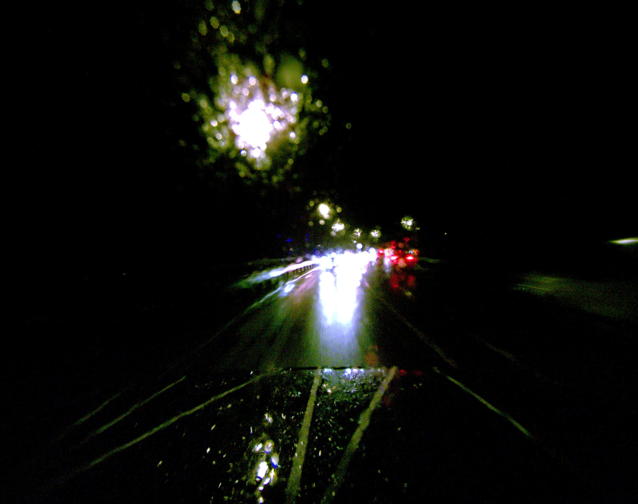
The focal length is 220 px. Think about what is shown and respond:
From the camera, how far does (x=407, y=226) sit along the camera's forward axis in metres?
58.3

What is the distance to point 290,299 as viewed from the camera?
799cm

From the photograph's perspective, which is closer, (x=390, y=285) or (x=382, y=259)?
(x=390, y=285)

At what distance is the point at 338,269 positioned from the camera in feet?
62.2

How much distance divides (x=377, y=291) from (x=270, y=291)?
170 inches

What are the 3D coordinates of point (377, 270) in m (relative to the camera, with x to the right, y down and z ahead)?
(4.71, 1.32, 18.53)

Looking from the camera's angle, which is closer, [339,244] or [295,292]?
[295,292]

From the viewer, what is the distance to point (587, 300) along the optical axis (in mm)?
3429

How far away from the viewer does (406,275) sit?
1585 cm

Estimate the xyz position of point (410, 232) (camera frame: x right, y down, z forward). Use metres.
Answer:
(27.61, -6.79, 68.44)

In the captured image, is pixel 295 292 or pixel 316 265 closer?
pixel 295 292

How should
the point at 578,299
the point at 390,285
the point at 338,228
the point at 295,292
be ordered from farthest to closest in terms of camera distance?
the point at 338,228 → the point at 390,285 → the point at 295,292 → the point at 578,299

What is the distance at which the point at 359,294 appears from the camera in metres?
8.36

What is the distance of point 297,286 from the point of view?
433 inches

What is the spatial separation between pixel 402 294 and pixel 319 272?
10.6 meters

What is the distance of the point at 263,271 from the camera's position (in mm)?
17531

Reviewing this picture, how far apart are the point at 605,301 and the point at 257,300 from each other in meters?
7.70

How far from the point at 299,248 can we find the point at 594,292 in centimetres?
3363

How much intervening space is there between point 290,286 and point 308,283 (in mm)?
1395

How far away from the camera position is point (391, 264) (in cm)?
1647

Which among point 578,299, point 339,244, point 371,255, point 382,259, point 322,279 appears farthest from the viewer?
point 371,255

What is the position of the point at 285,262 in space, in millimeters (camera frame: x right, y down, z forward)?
(-3625, 869, 23248)

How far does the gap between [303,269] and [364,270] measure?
16.8 feet
